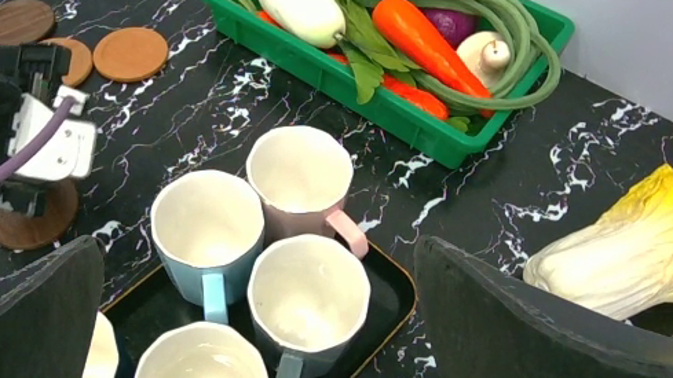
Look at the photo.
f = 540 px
If a robot sorting these two by position mixed up its rule and ordered them left-to-right instead of right-to-left, which comes first, the yellow cabbage or the pink cup at pixel (299, 169)?
A: the yellow cabbage
B: the pink cup
B
Suppose the yellow cabbage slid a tiny bit right within the picture. Would its on-screen distance from the pink cup at pixel (299, 169) grow?
A: yes
B: no
A
To look directly at the black tray at pixel (149, 308), should a person sharing the camera's viewpoint turn right or left?
A: left
B: right
A
